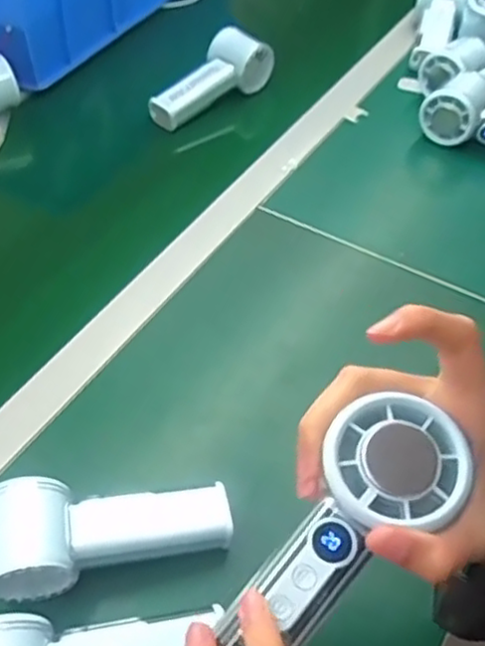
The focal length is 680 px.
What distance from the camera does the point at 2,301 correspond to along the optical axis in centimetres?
87.3

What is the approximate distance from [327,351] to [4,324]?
0.503 meters

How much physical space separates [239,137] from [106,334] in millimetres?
413

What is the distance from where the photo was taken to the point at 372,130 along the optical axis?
769mm

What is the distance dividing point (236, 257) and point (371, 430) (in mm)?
364

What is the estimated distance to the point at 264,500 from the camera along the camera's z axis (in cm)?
45.8

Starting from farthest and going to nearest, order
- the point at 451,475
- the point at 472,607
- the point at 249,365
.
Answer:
the point at 249,365 → the point at 472,607 → the point at 451,475

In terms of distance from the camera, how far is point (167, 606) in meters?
0.415

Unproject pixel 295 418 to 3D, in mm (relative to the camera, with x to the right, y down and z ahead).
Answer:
(39, 71, 505)

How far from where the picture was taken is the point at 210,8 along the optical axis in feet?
3.459

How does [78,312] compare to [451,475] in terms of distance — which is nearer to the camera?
[451,475]

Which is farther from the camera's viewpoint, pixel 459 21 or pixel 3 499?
pixel 459 21

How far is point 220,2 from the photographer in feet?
3.528

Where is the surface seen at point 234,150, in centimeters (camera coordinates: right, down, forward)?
(-1.2, -21.8, 87.2)

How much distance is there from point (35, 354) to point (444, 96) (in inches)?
23.26

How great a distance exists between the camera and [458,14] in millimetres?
852

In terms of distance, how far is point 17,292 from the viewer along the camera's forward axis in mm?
886

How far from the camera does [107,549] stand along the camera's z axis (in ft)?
1.308

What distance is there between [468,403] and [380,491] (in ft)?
0.169

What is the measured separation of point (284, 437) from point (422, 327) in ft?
0.816

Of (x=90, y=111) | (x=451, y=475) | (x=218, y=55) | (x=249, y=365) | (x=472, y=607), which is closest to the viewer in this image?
(x=451, y=475)

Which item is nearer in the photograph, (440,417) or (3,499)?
(440,417)

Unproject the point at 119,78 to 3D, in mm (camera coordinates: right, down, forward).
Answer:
(-174, -346, 959)
